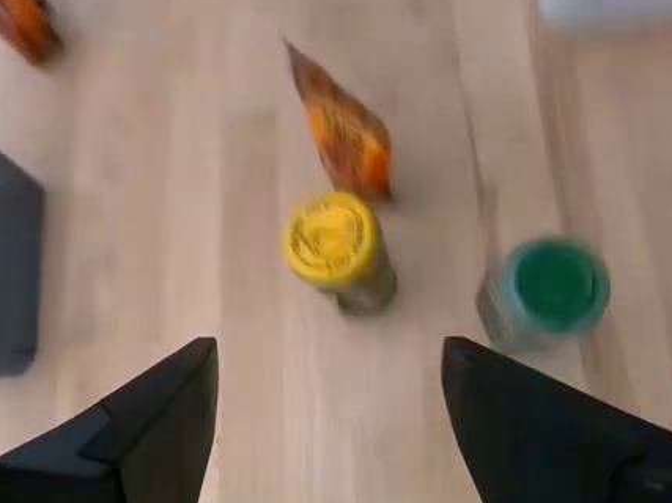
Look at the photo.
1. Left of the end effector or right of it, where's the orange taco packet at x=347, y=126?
I'd say right.
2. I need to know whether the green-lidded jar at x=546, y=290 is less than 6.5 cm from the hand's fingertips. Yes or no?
No.
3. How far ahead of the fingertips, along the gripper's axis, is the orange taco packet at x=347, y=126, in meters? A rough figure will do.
I'd say 0.20 m.
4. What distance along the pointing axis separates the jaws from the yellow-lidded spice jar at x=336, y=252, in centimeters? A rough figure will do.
14 cm from the fingertips.
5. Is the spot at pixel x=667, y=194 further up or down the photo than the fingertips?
The spot at pixel x=667, y=194 is further up in the photo.
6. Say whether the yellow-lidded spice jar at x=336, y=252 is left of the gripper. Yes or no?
No.
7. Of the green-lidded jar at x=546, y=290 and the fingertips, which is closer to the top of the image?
The green-lidded jar at x=546, y=290 is nearer the top of the image than the fingertips.
